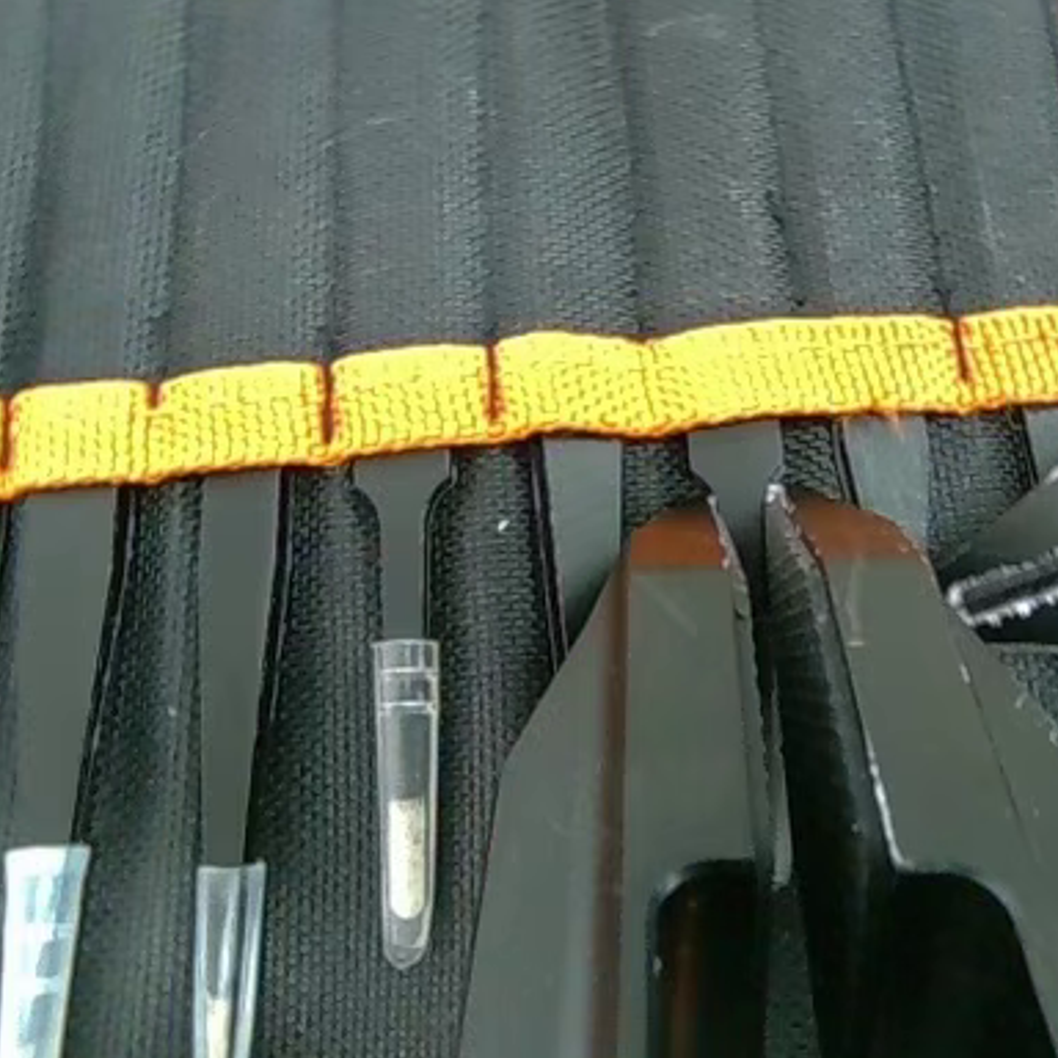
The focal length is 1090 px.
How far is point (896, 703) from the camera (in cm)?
6.6
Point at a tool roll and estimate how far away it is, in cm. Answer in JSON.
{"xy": [461, 119], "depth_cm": 12.0}
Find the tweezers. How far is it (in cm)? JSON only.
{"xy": [403, 585], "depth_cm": 10.2}
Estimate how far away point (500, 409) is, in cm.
10.8
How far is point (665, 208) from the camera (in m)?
0.116
